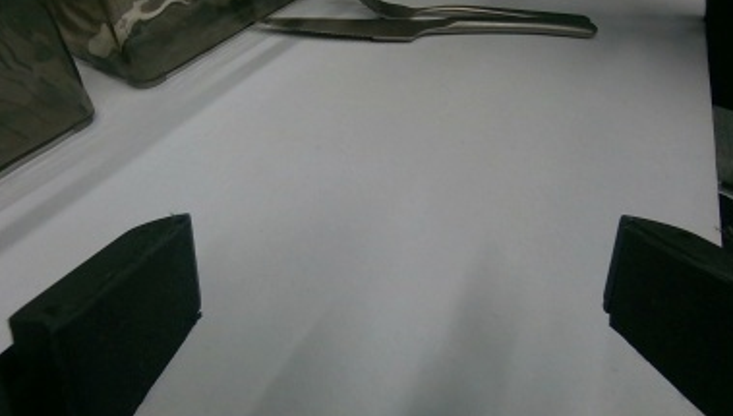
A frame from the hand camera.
How much distance separates the camera from the spot at x=586, y=128? Answer in m.
0.224

What's the range from the camera to the spot at x=134, y=33? Answer in m.
0.186

Estimate the true distance between the spot at x=430, y=223 and the spot at x=445, y=349. Answer in m.
0.052

